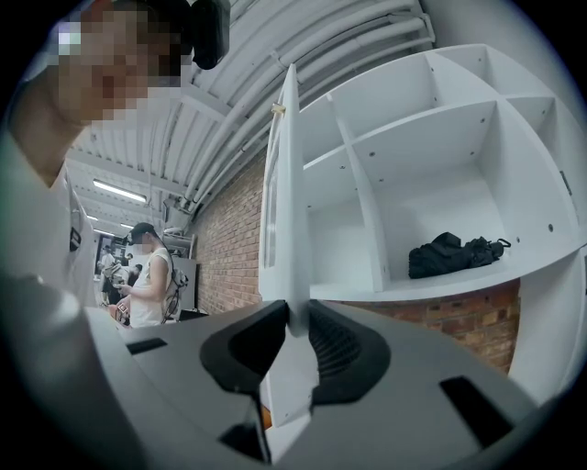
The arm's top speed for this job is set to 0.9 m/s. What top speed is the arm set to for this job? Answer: The arm's top speed is set to 0.9 m/s.
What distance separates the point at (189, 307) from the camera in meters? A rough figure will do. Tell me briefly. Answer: 1.61 m.
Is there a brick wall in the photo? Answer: Yes, a brick wall can be seen in the background.
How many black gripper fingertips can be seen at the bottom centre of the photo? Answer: Two fingertips
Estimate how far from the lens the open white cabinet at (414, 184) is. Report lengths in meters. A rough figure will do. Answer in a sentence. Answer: That's 0.36 m.
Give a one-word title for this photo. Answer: Workshop
